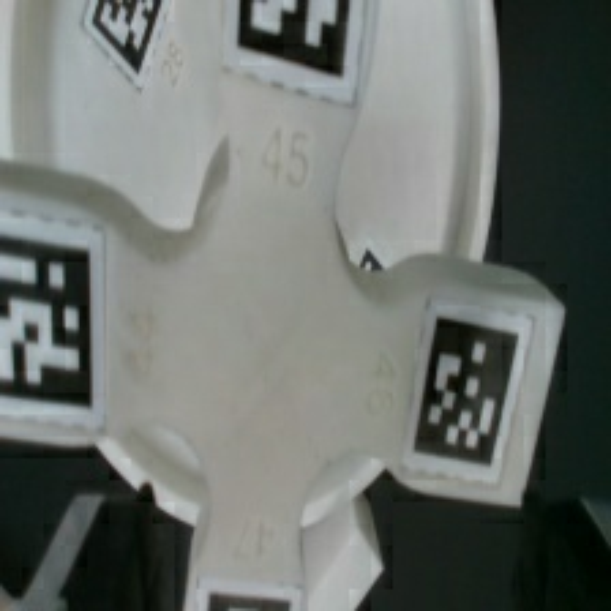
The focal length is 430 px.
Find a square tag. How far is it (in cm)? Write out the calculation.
Pixel: (473, 358)
Endpoints: (418, 384), (514, 400)
Size in the image = sqrt((514 - 418)^2 + (400 - 384)^2) = 97 px
Real size: about 2.3 cm
Depth = focal length * real size / size in the image = 430 * 2.3 / 97 = 10.2 cm
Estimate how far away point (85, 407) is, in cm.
9.0
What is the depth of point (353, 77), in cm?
8.1
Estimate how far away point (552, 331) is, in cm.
9.7
